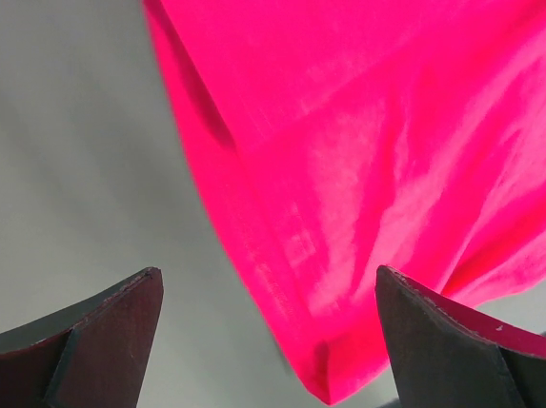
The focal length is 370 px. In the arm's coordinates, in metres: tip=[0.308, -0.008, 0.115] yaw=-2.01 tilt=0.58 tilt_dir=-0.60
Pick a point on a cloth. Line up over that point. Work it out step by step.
Cloth: pixel (360, 135)
Spot straight below the gripper: (253, 213)
Gap right in the picture ≈ 0.067 m
Gap up in the picture ≈ 0.049 m
Picture right, in the arm's axes = (cos(yaw), sin(yaw)) = (cos(-2.01), sin(-2.01)) = (-0.425, -0.905)
Picture up, in the arm's axes = (-sin(yaw), cos(yaw)) = (0.905, -0.425)
Move = gap right · picture right + gap up · picture up = 0.067 · (-0.425, -0.905) + 0.049 · (0.905, -0.425) = (0.016, -0.081) m
New position = tip + move = (0.308, -0.008) + (0.016, -0.081) = (0.324, -0.089) m
Distance to move = √(0.016² + (-0.081)²) = 0.083 m
Already lined up (within 0.02 m)? 0.083 ≥ 0.02, so no
